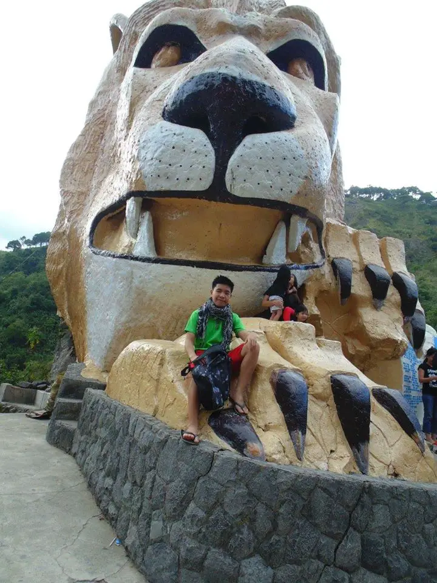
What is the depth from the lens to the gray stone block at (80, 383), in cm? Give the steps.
Edges: (60, 386), (105, 386)
Real size across the line of sight ≈ 35.3 cm
Size in pixels = 105 - 60 = 45 px
Focal length ≈ 470 px
Depth = focal length × real size / size in pixels = 470 × 35.3 / 45 = 368.7 cm
